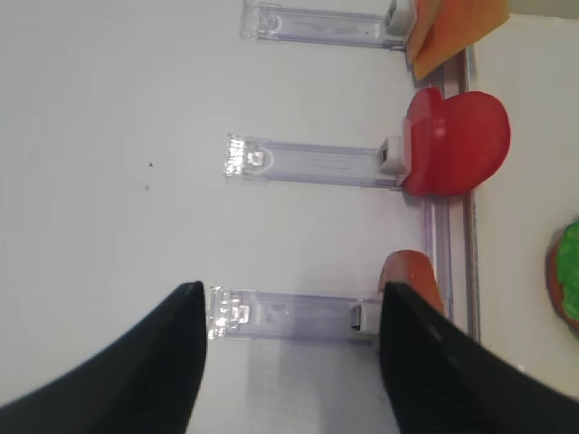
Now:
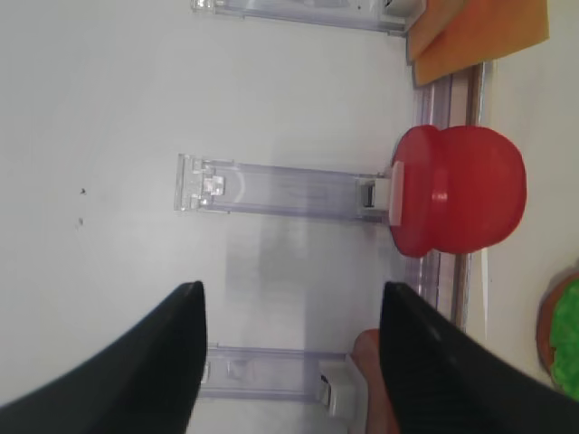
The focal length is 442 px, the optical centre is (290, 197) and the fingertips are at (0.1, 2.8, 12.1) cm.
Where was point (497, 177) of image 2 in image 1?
[486, 122]
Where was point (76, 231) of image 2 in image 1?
[144, 195]
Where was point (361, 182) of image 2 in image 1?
[376, 152]
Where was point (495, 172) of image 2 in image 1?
[484, 119]
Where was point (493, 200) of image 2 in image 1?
[484, 140]
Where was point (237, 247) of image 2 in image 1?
[275, 209]
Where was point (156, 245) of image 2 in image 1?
[207, 206]
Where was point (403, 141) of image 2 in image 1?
[411, 105]
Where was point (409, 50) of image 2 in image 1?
[408, 58]
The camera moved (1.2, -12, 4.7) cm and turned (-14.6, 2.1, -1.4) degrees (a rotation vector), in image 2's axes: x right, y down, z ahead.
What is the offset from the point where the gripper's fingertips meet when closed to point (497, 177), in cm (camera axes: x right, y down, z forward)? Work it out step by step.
In image 1: (486, 122)
Lens distortion: small
With the camera's turn undone = (486, 122) rotated by (14.6, -2.1, 1.4) degrees = (485, 6)
Disparity in y = 6 − 177 = -171 px
Pixels from centre = 6 − 197 = -191 px
Depth = (focal length × move down − pixels from centre × move ahead) / disparity = (442 × (-12) − (-191) × 4.7) / (-171) = (-5304 − (-897.7)) / (-171) = -4406.3 / (-171) = 25.8 cm
Right of the camera ≈ 11.9 cm
Down from the camera ≈ -1.1 cm
From the fingertips = (right, down, depth) − fingertips = (11.9, -1.1, 25.8) − (0.1, 2.8, 12.1) = (11.8, -3.9, 13.7) cm
If I closed now, would that point be between the fingertips? no
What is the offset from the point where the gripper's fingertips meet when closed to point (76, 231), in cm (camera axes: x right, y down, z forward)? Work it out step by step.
In image 1: (144, 195)
Lens distortion: small
With the camera's turn undone = (144, 195) rotated by (14.6, -2.1, 1.4) degrees = (122, 75)
Disparity in y = 75 − 231 = -156 px
Pixels from centre = 75 − 197 = -122 px
Depth = (focal length × move down − pixels from centre × move ahead) / disparity = (442 × (-12) − (-122) × 4.7) / (-156) = (-5304 − (-573.4)) / (-156) = -4730.6 / (-156) = 30.3 cm
Right of the camera ≈ -14.5 cm
Down from the camera ≈ 2.4 cm
From the fingertips = (right, down, depth) − fingertips = (-14.5, 2.4, 30.3) − (0.1, 2.8, 12.1) = (-14.6, -0.4, 18.2) cm
If I closed now, would that point be between the fingertips? no
